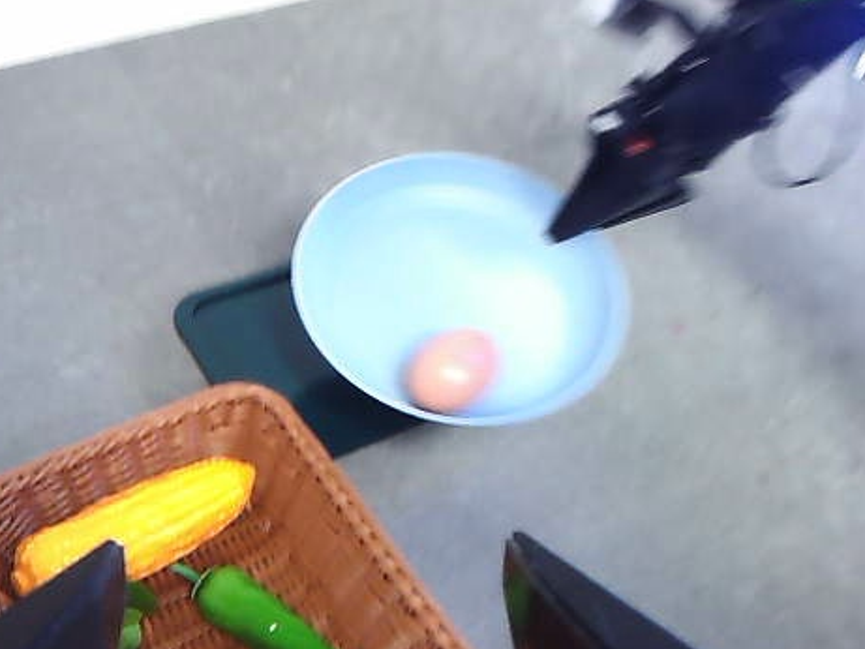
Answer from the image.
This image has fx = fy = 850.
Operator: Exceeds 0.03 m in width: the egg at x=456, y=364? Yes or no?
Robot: yes
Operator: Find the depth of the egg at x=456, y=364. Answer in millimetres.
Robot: Close to 542 mm.
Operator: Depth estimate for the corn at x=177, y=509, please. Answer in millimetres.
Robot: That's 454 mm.
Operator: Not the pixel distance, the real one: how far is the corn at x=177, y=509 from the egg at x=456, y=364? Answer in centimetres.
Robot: Around 20.0 cm, point to point.
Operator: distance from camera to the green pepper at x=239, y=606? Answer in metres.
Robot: 0.434 m, roughly.
